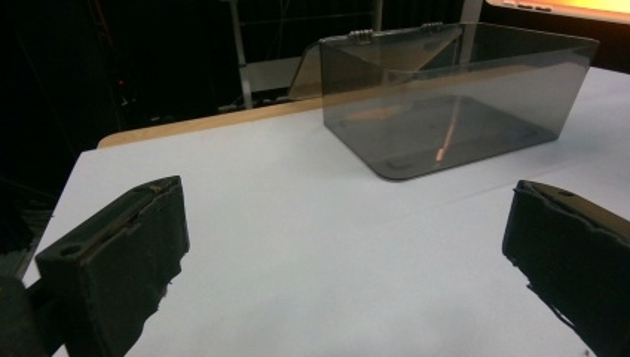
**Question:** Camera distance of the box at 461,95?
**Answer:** approximately 26.4 cm

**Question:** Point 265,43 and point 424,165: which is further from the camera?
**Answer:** point 265,43

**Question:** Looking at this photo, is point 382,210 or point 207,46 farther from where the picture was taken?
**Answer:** point 207,46

